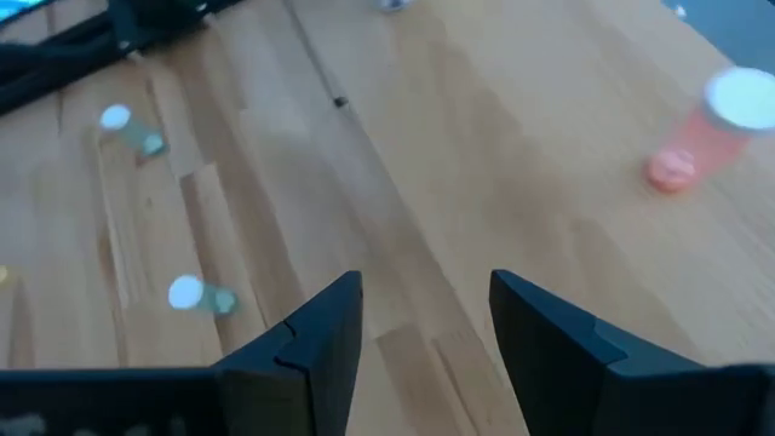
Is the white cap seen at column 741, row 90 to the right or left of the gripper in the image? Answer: Right.
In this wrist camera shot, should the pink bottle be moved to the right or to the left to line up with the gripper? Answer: Left.
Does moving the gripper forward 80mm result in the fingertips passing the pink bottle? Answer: Yes.
